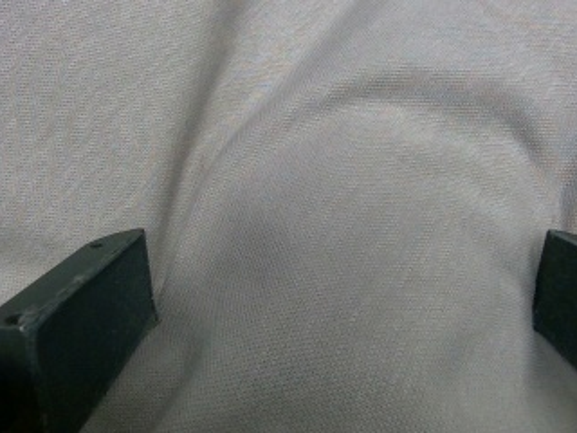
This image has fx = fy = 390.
**Question:** When you look at this picture and think about how far things are from the camera, which would you say is nearer, the spot at pixel <146, 123> or the spot at pixel <136, 184>? Use a full sentence.
**Answer:** Comparing the spot at pixel <146, 123> and the spot at pixel <136, 184>, the smaller distance from the camera belongs to the spot at pixel <136, 184>.

**Question:** 200 mm — is the spot at pixel <217, 204> closer than that to the camera? Return a boolean.
**Answer:** True

**Question:** The spot at pixel <269, 96> and the spot at pixel <134, 386>: which one is nearer to the camera? Use a full sentence.
**Answer:** Weighing the spot at pixel <269, 96> against the spot at pixel <134, 386> for camera distance, the nearer is the spot at pixel <134, 386>.

**Question:** For this image, determine the depth of the spot at pixel <572, 118>. Measure in millimetres. Use a full sentence.
**Answer:** Along the camera's viewing axis, the spot at pixel <572, 118> is 100 mm out.

**Question:** Are the camera and the spot at pixel <437, 100> less than 70 mm apart? Return a boolean.
**Answer:** False

